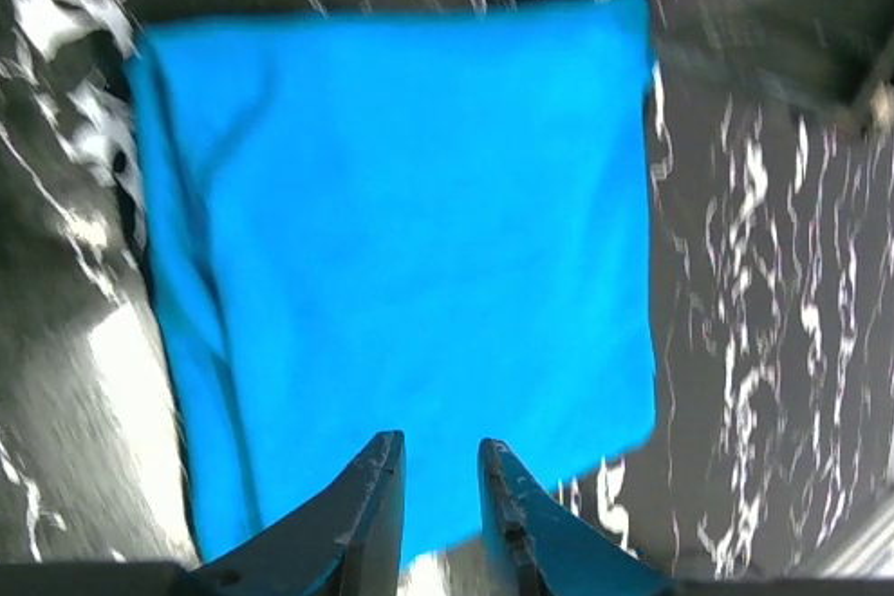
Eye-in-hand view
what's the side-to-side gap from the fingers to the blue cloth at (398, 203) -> 16 millimetres to the left
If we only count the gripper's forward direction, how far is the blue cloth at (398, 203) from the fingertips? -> 111 millimetres
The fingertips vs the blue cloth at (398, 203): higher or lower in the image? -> lower
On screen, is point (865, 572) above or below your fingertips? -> below
